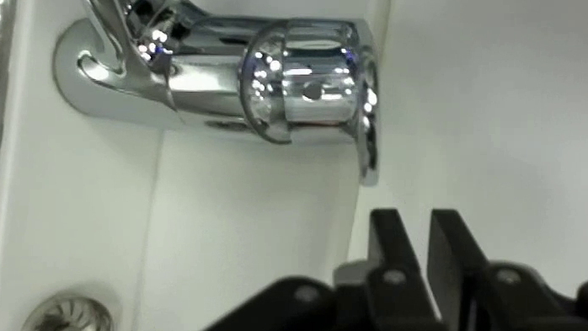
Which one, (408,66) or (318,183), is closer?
(408,66)

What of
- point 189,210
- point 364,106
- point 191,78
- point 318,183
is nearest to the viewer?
point 364,106

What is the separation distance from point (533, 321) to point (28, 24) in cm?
31.2

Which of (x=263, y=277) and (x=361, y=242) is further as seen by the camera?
(x=263, y=277)

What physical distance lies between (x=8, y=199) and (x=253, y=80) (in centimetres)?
17.5

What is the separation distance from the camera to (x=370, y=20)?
30.4cm

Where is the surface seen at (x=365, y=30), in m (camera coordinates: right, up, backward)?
(0.029, 0.054, -0.251)

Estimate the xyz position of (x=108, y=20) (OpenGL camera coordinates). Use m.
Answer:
(-0.082, 0.064, -0.275)

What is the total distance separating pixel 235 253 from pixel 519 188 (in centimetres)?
16.9

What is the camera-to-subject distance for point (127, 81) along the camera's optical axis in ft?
0.983

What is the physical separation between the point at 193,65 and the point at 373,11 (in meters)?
0.095

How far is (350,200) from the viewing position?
1.028ft

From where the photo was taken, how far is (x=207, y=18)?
0.896ft

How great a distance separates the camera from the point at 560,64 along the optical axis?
0.822 feet

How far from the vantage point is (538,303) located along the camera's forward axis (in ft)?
0.383

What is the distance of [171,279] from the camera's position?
1.286 ft

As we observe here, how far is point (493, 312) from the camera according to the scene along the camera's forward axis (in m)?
0.117

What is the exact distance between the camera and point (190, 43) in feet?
0.881

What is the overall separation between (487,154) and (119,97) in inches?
7.18

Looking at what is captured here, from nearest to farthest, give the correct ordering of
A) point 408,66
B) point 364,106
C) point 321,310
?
point 321,310
point 364,106
point 408,66

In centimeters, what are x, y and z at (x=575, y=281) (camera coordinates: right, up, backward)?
(11.1, -4.6, -24.0)

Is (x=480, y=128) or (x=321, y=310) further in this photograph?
(x=480, y=128)

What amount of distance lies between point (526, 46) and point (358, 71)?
0.076m
